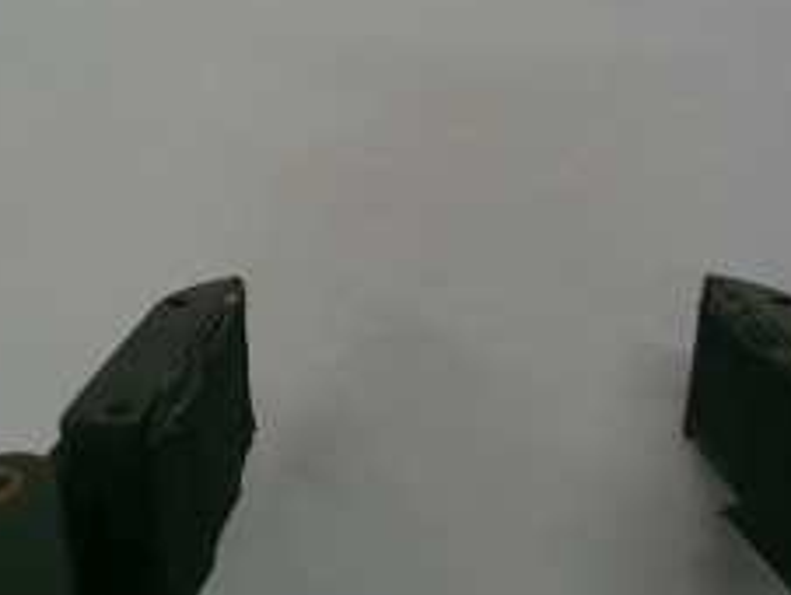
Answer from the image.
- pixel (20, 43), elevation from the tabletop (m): 0.000
